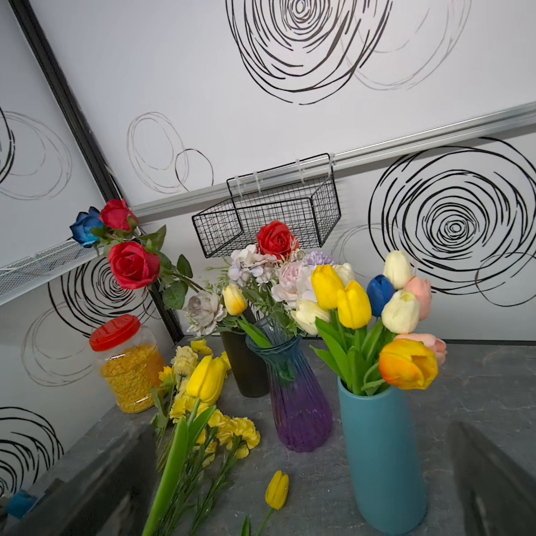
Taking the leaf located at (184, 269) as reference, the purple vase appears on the right side in the photo.
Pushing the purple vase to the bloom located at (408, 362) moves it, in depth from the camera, closer
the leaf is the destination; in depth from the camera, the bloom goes farther
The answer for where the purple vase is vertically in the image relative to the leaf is down.
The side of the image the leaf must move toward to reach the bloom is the right.
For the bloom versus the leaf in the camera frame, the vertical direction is down.
